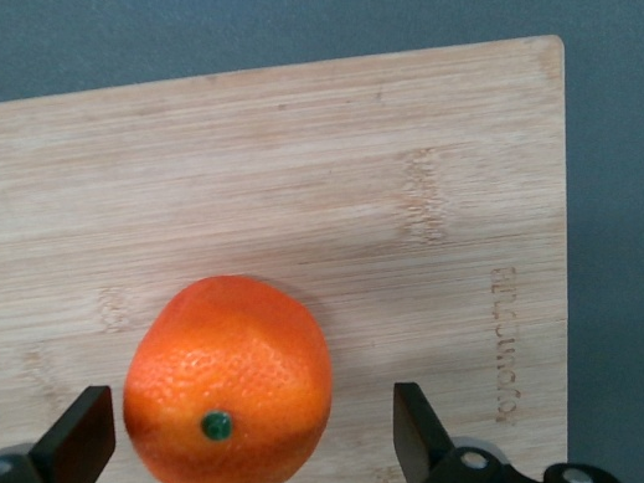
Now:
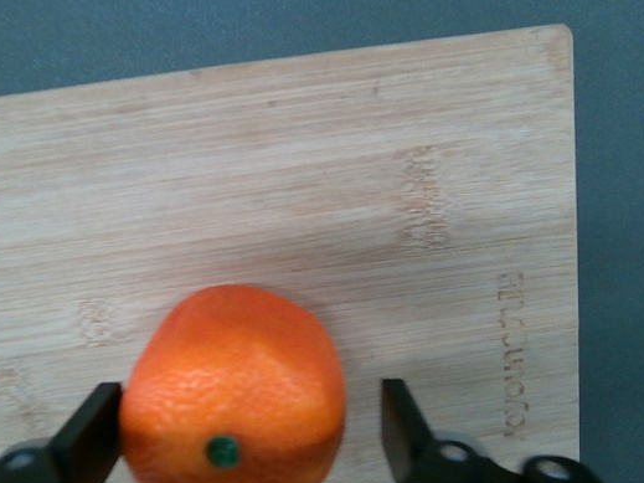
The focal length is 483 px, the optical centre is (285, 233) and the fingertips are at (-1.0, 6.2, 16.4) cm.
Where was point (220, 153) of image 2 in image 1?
[233, 153]
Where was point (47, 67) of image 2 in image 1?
[72, 71]
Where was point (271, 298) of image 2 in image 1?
[267, 289]
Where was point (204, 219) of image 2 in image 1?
[217, 214]
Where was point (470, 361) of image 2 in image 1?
[465, 351]
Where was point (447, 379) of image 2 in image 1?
[443, 367]
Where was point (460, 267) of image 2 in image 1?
[457, 262]
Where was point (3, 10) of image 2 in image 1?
[31, 17]
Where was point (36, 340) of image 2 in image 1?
[59, 326]
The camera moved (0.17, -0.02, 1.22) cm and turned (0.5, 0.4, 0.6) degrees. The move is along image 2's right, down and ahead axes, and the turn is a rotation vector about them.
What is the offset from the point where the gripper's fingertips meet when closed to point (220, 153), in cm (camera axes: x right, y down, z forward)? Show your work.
In image 1: (233, 153)
Lens distortion: small
With the camera's turn undone = (233, 153) rotated by (-0.5, -0.4, -0.6) degrees = (229, 158)
Shift in x = 229 − 220 = 9 px, too small to triangulate
Estimated depth ≈ 16.6 cm
Right of the camera = (x − centre x) × depth ÷ focal length = (220 − 285) × 16.6 ÷ 483 = -2.2 cm
Down from the camera = (y − centre y) × depth ÷ focal length = (153 − 233) × 16.6 ÷ 483 = -2.7 cm
From the fingertips = (right, down, depth) − fingertips = (-2.2, -2.7, 16.6) − (-1.0, 6.2, 16.4) = (-1.2, -8.9, 0.2) cm
Between the fingers? no
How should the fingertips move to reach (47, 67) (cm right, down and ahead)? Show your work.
In image 1: (72, 71)
Lens distortion: small
With the camera's turn undone = (72, 71) rotated by (-0.5, -0.4, -0.6) degrees = (67, 77)
Shift in x = 67 − 47 = 20 px
Pixels from centre = 67 − 285 = -218 px
Depth = (focal length × move right − pixels from centre × move ahead) ÷ shift = (483 × 0.17 − (-218) × 1.22) ÷ 20 = (82.11 − (-265.96)) ÷ 20 = 348.07 ÷ 20 = 17.4 cm
Right of the camera ≈ -8.7 cm
Down from the camera ≈ -6.1 cm
From the fingertips = (right, down, depth) − fingertips = (-8.7, -6.1, 17.4) − (-1.0, 6.2, 16.4) = (-7.7, -12.3, 1.0) cm
Between the fingers? no
